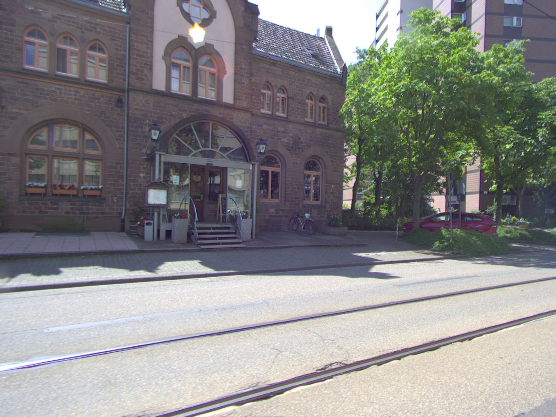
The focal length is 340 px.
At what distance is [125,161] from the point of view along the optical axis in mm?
12853

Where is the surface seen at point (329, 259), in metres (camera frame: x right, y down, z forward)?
(1.58, 1.48, 10.43)

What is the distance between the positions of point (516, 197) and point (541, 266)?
3735cm

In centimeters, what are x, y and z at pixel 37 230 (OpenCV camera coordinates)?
(-829, 73, 1181)

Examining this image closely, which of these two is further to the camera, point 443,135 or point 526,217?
point 526,217

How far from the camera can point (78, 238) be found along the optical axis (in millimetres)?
10588

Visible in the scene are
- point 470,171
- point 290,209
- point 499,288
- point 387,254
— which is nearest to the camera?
point 499,288

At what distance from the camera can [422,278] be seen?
296 inches

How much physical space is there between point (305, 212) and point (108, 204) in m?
8.11

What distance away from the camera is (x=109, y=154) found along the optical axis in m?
12.9

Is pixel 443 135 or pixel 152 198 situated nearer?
pixel 152 198

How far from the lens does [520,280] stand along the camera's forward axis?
7.61 metres

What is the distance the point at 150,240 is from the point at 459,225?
48.9 feet

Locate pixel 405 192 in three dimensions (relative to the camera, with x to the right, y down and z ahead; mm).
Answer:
(13081, -1548, 35105)

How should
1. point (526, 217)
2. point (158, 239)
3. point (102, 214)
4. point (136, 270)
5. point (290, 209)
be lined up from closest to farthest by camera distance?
point (136, 270) → point (158, 239) → point (102, 214) → point (290, 209) → point (526, 217)

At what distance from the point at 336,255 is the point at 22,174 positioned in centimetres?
1100

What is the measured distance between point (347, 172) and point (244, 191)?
19073 millimetres

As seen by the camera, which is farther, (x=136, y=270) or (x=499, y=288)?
(x=136, y=270)

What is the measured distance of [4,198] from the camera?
11397mm

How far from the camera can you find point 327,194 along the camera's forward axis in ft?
59.7

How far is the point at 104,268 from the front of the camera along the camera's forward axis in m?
7.74

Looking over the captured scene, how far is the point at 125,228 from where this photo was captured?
12.9 metres

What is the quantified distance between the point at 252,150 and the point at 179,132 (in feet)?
11.5
